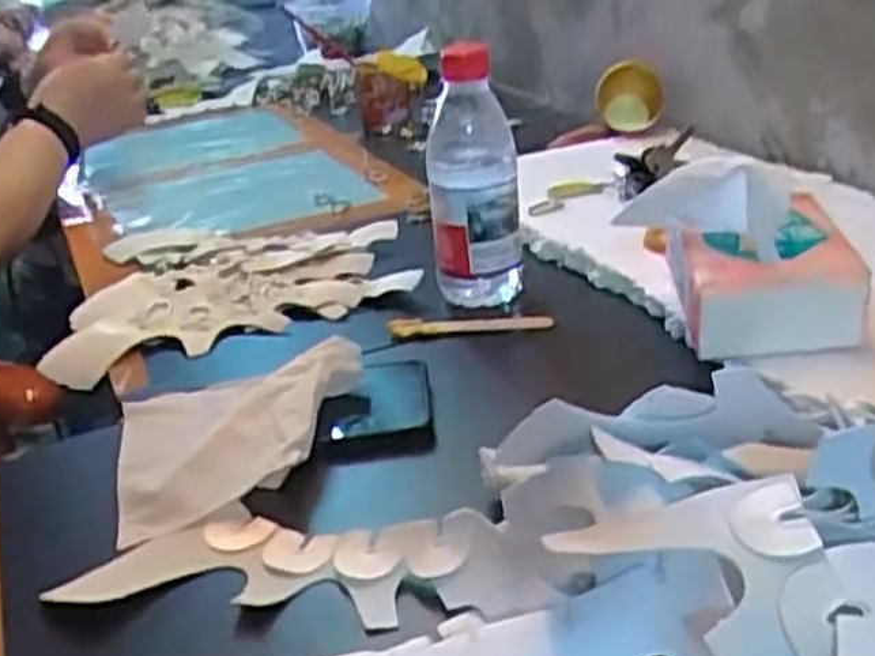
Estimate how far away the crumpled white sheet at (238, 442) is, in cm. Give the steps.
Edge pixels: (118, 456), (359, 380)
True size ≈ 14.2 cm
Size in pixels = √((359 − 118)² + (456 − 380)²) = 253 px
Focal length ≈ 1010 px
Depth = focal length × true size / size in pixels = 1010 × 14.2 / 253 = 56.7 cm
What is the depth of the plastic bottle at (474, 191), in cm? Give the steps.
Edge pixels: (462, 41), (481, 308)
True size ≈ 18.6 cm
Size in pixels = √((481 − 462)² + (308 − 41)²) = 268 px
Depth = focal length × true size / size in pixels = 1010 × 18.6 / 268 = 70.1 cm
